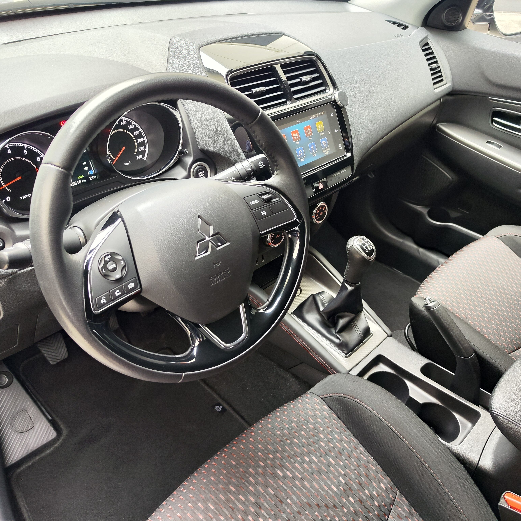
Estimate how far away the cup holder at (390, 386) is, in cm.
92.6
